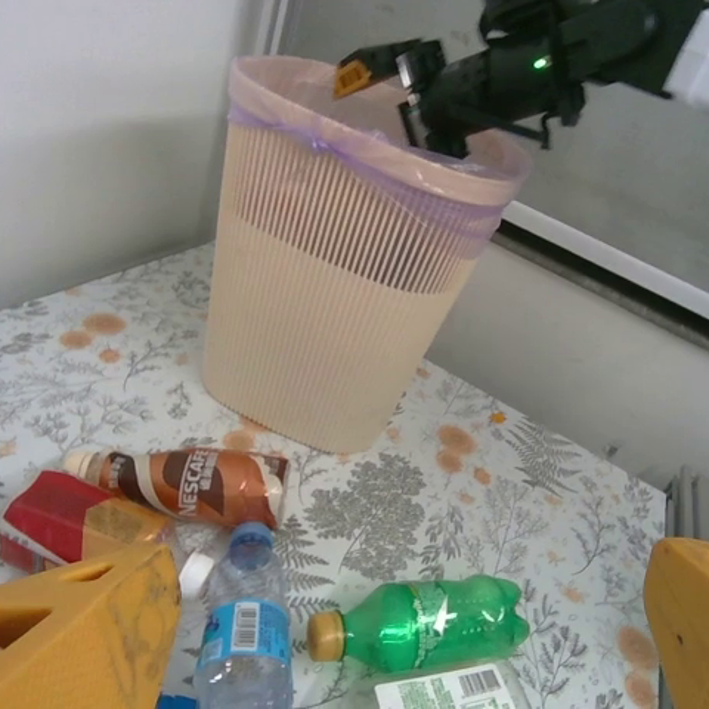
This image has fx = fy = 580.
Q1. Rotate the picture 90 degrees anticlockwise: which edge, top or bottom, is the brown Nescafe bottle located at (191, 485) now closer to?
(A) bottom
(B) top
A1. (A) bottom

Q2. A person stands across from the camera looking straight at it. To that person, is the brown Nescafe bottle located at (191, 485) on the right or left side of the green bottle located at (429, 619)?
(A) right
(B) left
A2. (A) right

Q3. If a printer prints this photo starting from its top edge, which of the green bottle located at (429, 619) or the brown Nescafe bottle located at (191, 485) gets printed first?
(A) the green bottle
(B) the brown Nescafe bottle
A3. (B) the brown Nescafe bottle

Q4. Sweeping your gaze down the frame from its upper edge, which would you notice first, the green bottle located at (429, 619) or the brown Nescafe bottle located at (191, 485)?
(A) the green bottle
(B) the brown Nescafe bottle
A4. (B) the brown Nescafe bottle

